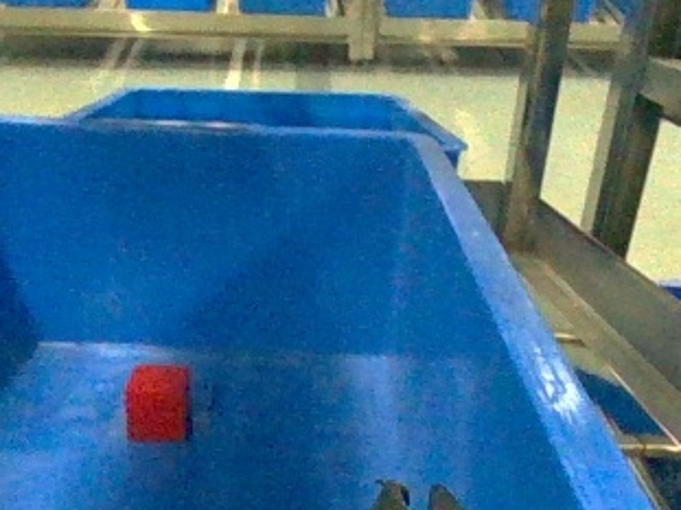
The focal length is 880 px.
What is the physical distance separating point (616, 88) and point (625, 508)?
2.809ft

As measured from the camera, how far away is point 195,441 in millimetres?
538

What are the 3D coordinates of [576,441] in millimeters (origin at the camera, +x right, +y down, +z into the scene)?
(61, 48, 223)

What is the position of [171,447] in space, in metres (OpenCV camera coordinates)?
(-0.103, 0.119, 0.532)

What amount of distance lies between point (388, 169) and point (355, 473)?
0.712ft

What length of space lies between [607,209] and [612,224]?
0.81 inches

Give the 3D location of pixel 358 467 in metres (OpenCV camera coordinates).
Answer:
(0.011, 0.128, 0.517)

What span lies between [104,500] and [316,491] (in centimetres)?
11.9

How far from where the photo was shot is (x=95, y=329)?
65.5 cm

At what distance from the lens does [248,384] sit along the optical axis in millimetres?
612

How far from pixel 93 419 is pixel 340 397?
16.5 cm

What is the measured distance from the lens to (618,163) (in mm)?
1000

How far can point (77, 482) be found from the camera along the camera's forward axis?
492 millimetres

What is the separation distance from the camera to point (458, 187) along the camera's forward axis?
0.48 m

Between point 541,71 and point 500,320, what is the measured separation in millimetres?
744

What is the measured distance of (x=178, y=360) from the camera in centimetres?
64.0

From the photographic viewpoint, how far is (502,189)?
3.461ft

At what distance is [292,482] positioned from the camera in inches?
19.70
